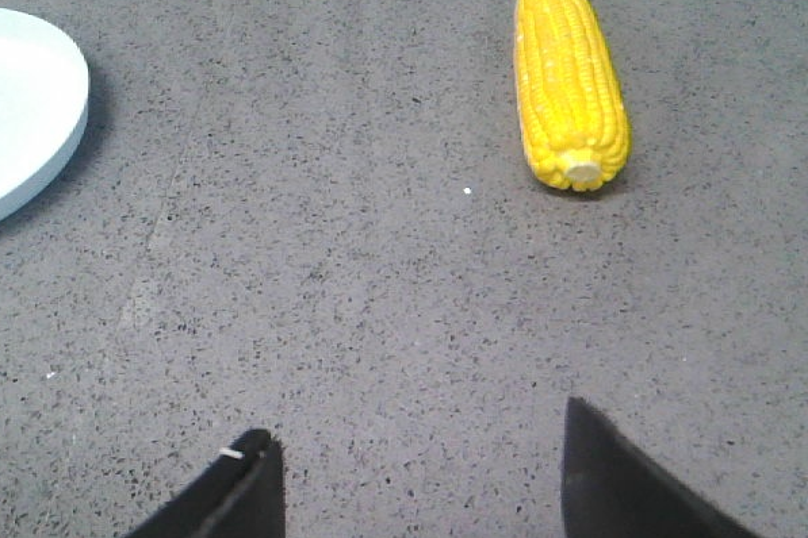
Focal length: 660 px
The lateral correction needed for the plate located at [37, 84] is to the left.
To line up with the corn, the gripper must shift right.
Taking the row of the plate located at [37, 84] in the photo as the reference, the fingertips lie below it.
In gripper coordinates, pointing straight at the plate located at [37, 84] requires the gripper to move up.
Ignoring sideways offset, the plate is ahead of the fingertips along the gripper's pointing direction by 0.300 m.
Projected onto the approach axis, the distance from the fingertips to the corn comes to 0.238 m.
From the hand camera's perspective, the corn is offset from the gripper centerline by 0.044 m up.
